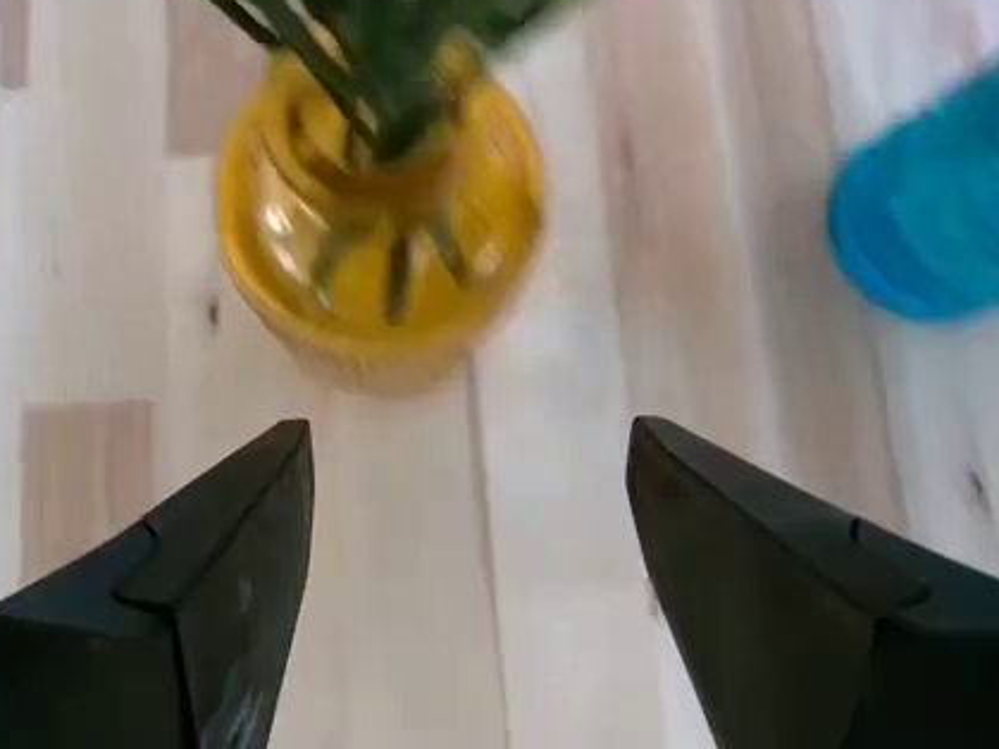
Operator: Align with the blue vase at (997, 192): left or right?
Robot: right
Operator: How much further along its pointing direction must the tool tip go to reach the level of the blue vase at (997, 192)? No need to be exact.
Robot: about 3 inches
